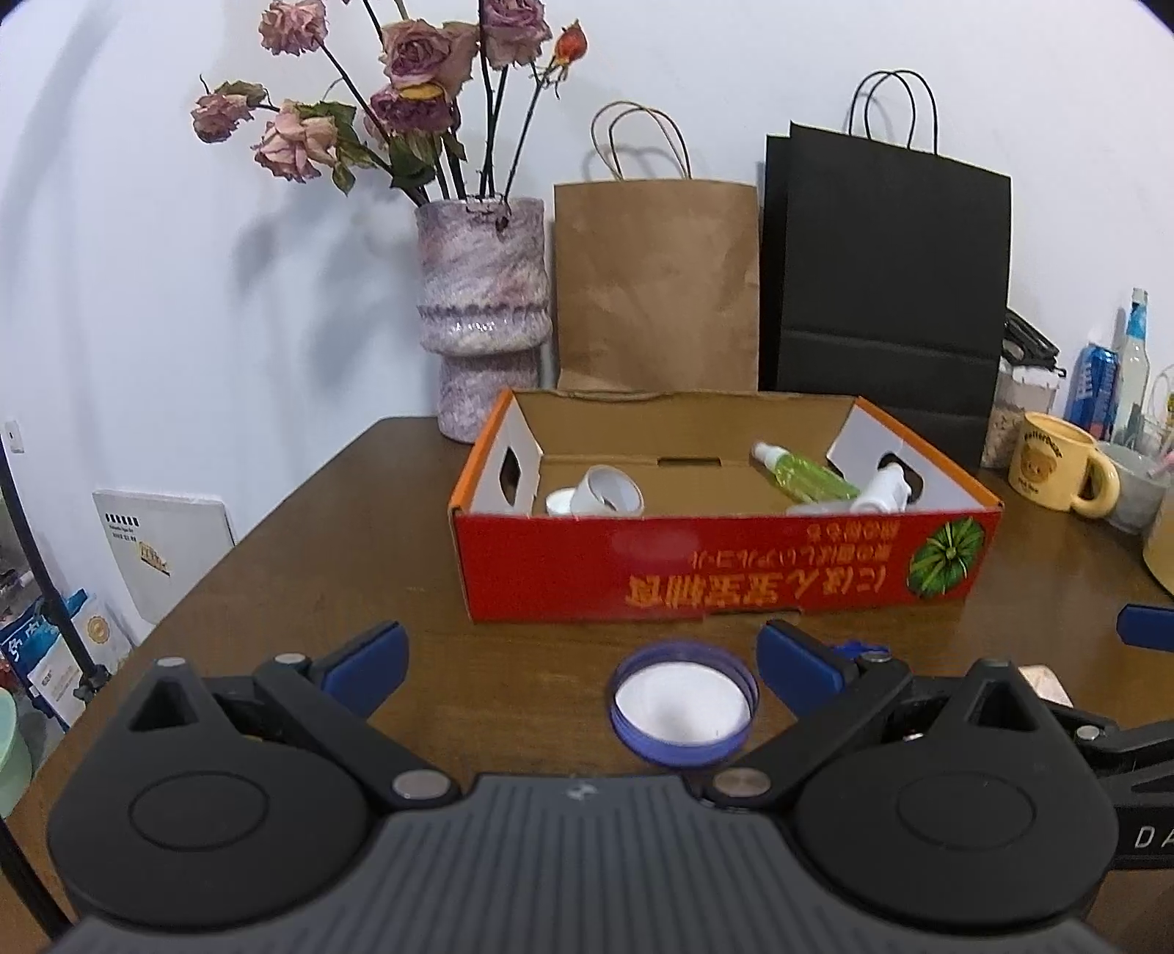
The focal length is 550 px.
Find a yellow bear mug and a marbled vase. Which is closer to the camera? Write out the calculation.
Yellow bear mug: pixel (1045, 478), depth ≈ 40.7 cm
Marbled vase: pixel (483, 256), depth ≈ 44.8 cm
Comparison: 40.7 < 44.8
Closer to the camera: yellow bear mug
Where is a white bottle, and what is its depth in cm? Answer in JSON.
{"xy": [886, 494], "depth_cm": 28.1}
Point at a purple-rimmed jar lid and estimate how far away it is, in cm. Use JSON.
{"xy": [682, 700], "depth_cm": 24.1}
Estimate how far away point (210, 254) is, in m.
0.580
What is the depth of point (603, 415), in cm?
47.7
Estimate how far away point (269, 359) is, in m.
0.643
